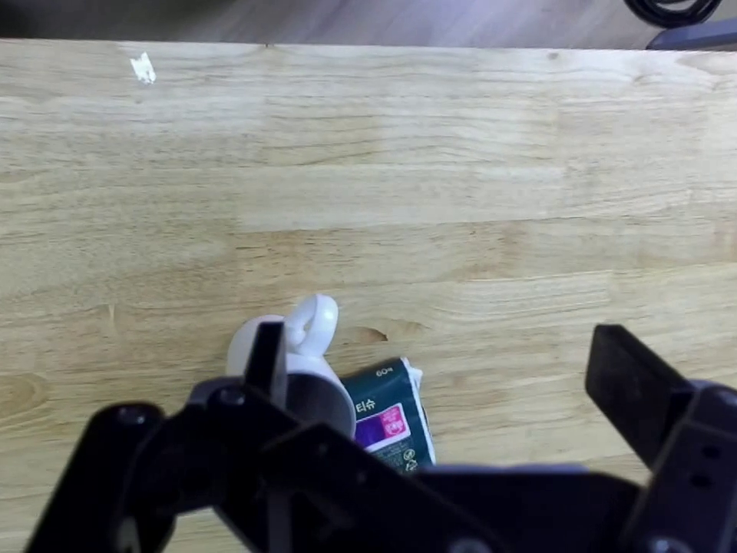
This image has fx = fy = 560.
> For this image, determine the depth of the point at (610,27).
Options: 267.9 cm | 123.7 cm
123.7 cm
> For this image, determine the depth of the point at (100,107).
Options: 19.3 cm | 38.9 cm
38.9 cm
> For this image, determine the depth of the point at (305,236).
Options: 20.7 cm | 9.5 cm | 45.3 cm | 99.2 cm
45.3 cm
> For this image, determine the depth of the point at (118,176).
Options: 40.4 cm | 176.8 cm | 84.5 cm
40.4 cm
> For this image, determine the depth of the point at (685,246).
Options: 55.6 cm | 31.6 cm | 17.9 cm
55.6 cm
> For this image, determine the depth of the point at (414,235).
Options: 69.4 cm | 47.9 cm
47.9 cm
